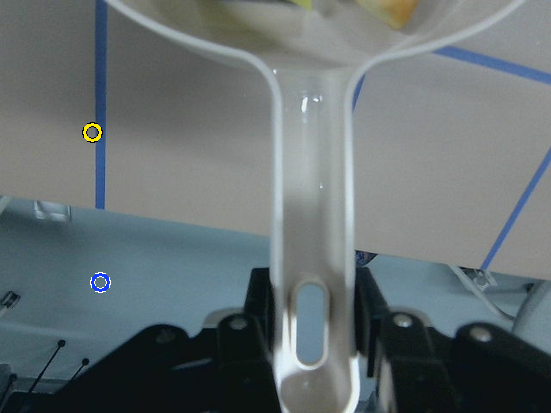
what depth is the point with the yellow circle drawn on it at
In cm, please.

39.5

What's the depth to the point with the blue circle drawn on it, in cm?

141.4

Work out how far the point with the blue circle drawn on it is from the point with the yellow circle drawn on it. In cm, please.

116.7

